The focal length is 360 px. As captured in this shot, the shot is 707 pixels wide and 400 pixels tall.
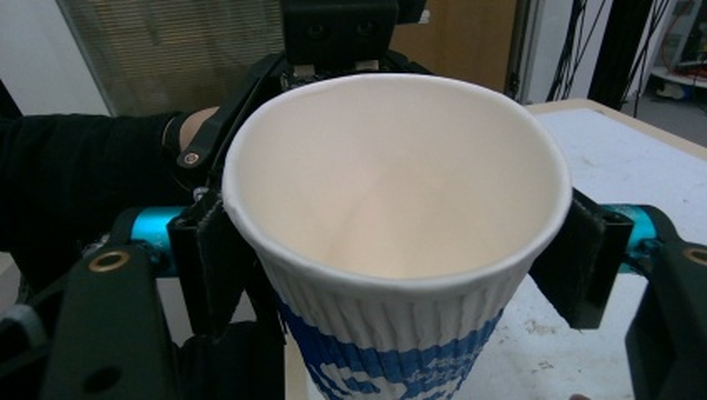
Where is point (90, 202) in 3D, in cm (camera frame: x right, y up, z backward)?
(-21.8, -0.3, -29.9)

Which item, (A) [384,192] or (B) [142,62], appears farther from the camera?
(B) [142,62]

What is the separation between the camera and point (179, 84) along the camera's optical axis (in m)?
2.18

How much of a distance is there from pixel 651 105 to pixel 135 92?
3.27 m

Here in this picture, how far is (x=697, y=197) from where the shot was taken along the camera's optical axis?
1.274 feet

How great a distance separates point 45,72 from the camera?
1.96 metres

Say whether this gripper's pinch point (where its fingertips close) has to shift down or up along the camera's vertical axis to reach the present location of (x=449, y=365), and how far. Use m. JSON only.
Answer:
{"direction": "down", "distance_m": 0.029}

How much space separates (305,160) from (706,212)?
1.504 feet

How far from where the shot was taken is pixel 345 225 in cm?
10.8

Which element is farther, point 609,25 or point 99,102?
point 99,102

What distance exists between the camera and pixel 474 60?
189.6 centimetres

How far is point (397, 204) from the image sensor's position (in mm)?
111

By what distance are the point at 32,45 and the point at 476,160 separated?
2.61 m

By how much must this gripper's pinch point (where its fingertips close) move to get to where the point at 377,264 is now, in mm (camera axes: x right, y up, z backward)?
(-1, -14, -4)

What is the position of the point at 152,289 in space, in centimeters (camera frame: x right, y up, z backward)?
(-3.4, -1.5, -6.1)

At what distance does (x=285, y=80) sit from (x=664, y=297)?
13.6 centimetres

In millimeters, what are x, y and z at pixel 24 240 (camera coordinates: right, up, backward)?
(-296, -37, -324)

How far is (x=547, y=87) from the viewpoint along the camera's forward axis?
1.99 metres

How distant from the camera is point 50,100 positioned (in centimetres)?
201.7

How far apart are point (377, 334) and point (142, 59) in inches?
97.54

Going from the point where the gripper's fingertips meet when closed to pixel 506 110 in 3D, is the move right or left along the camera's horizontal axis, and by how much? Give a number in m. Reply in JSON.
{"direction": "right", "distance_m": 0.030}

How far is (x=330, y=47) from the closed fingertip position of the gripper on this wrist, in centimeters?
8.3

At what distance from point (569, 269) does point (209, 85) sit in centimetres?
246.1

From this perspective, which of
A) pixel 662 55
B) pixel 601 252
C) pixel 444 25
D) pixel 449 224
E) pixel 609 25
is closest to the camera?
pixel 601 252

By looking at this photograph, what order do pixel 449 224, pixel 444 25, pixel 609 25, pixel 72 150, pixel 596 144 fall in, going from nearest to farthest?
1. pixel 449 224
2. pixel 72 150
3. pixel 596 144
4. pixel 609 25
5. pixel 444 25

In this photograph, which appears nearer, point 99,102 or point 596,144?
point 596,144

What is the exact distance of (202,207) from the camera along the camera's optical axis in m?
0.08
